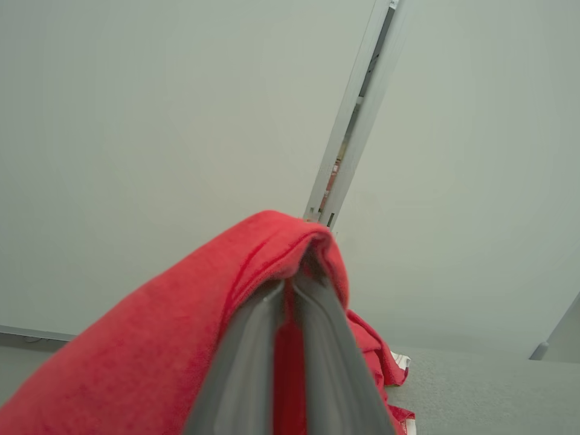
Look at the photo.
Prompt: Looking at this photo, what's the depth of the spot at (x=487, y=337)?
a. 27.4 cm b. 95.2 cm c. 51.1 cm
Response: b. 95.2 cm

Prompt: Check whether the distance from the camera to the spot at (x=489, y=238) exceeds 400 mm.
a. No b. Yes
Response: b. Yes

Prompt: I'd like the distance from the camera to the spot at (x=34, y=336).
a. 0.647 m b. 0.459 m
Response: a. 0.647 m

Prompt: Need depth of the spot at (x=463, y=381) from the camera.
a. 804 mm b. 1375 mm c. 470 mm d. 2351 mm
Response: c. 470 mm

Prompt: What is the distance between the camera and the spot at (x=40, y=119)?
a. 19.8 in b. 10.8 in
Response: a. 19.8 in

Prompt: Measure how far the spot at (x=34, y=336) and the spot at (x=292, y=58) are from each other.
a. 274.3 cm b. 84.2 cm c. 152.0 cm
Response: b. 84.2 cm

